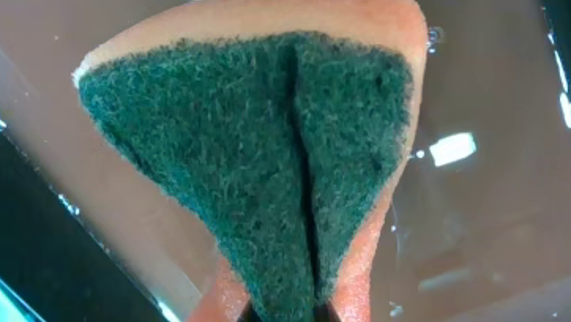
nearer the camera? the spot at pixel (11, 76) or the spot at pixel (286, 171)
spot at pixel (286, 171)
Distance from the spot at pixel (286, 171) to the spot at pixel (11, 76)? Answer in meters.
0.124
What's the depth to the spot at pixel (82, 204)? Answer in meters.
0.190
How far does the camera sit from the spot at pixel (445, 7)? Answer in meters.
0.152
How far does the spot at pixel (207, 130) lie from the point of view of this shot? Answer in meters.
0.084
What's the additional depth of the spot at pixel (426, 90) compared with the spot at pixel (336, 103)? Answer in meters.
0.083
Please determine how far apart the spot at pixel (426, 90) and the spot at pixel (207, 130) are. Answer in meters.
0.102
